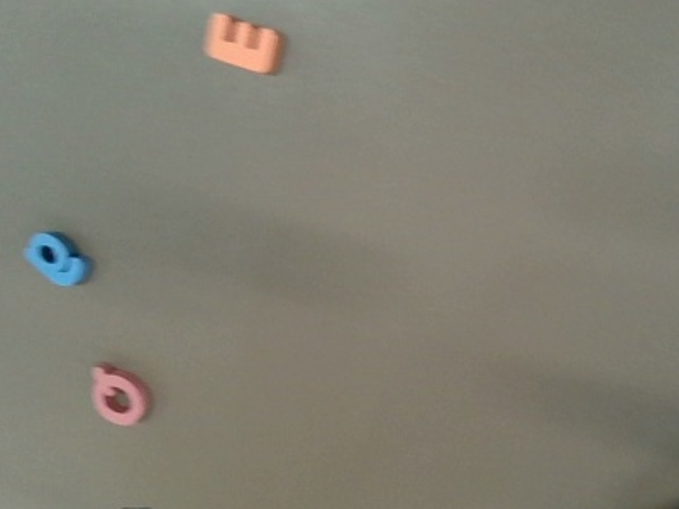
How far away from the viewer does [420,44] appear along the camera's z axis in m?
0.296

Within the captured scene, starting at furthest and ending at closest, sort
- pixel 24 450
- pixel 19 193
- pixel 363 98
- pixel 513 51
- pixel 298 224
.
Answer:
pixel 24 450 → pixel 19 193 → pixel 298 224 → pixel 363 98 → pixel 513 51

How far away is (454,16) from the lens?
28.9cm

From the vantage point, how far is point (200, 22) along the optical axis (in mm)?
325

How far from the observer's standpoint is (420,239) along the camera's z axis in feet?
1.042

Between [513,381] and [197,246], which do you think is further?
[197,246]

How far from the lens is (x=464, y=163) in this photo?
303mm

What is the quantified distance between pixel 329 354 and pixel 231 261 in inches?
2.81

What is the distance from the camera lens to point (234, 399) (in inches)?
14.68

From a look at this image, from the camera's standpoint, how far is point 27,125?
368 mm

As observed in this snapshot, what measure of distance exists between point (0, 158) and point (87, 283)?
8.2cm

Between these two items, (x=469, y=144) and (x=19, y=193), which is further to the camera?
(x=19, y=193)

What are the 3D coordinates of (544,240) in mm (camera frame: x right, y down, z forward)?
(95, -6, 300)

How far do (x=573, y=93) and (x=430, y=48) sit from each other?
0.066 metres

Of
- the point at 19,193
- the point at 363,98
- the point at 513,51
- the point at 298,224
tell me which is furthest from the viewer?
the point at 19,193

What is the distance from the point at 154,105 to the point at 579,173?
0.210 meters

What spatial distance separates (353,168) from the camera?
319 millimetres

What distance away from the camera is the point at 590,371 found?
308 mm

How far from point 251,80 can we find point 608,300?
19.9 centimetres

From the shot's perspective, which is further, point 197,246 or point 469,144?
point 197,246

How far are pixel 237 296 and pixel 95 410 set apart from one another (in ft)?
0.423

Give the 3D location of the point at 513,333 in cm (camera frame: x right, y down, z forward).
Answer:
(8.6, 3.9, 31.5)

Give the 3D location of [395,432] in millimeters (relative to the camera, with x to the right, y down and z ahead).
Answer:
(30, 96, 348)
